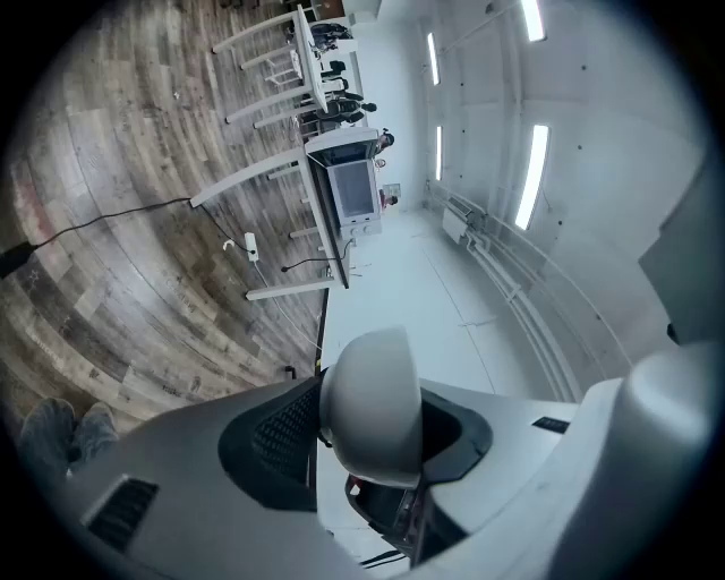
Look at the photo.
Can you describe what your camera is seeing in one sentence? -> A sideways fisheye view shows a room with white-legged tables, a microwave on one of them, cables on the floor, and pale robot parts close to the camera.
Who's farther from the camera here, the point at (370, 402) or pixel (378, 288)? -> pixel (378, 288)
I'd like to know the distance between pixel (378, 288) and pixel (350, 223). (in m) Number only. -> 2.0
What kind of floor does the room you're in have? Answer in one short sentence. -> The floor has a wood-plank look in brown and grey tones.
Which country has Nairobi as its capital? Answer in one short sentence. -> Nairobi is the capital of Kenya.
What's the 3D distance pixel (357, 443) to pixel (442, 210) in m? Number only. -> 5.2
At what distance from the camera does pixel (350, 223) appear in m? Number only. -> 1.0
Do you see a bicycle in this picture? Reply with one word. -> No
